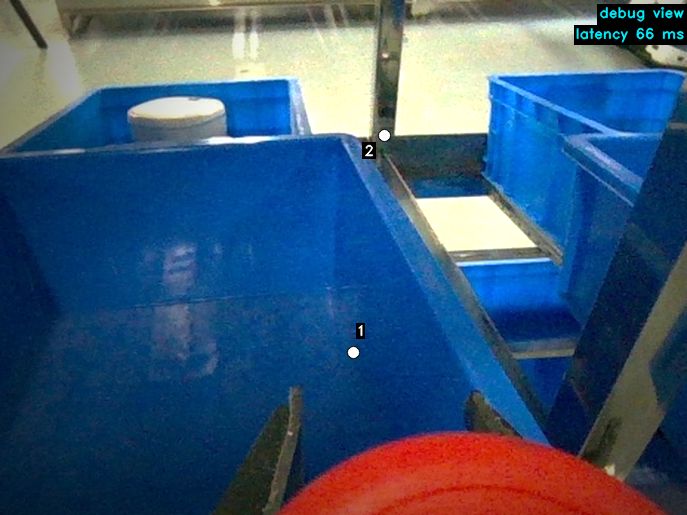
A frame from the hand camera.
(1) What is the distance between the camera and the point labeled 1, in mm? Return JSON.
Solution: {"result_mm": 545}
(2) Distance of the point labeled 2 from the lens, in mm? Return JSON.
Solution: {"result_mm": 1004}
